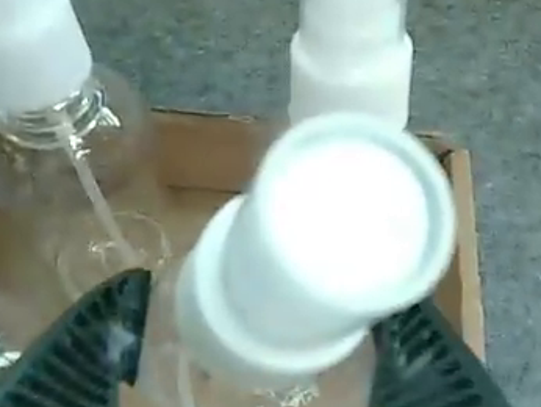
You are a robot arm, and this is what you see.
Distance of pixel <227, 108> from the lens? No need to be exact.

About 27 cm.

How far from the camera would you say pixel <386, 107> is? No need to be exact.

About 12 cm.

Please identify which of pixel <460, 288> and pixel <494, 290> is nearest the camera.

Pixel <460, 288>.

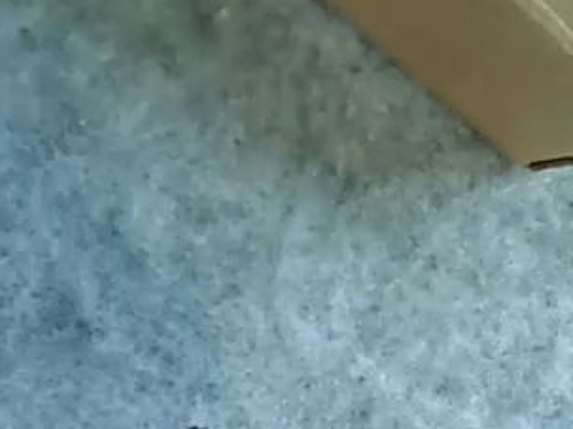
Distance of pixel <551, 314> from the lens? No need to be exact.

About 16 cm.

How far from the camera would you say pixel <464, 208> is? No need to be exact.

About 15 cm.

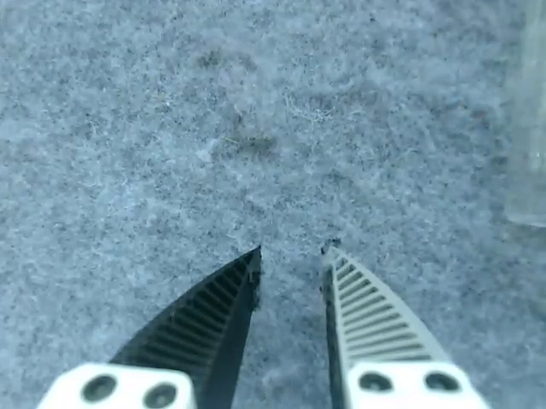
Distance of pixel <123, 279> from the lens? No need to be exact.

About 14 cm.

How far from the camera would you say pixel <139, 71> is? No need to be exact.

About 14 cm.

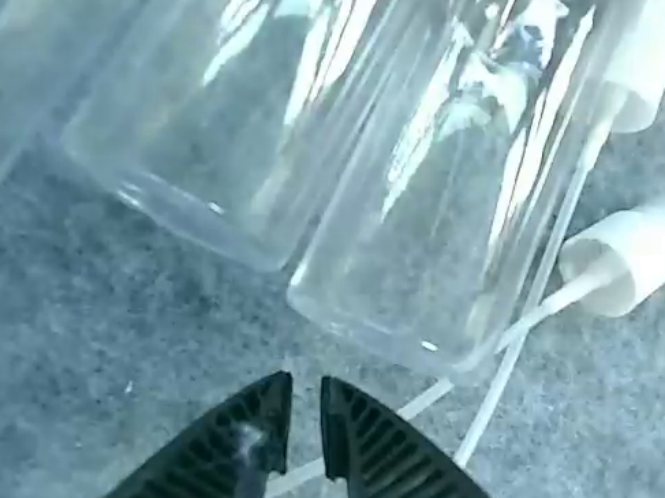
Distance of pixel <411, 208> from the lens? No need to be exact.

About 14 cm.

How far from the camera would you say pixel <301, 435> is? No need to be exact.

About 14 cm.

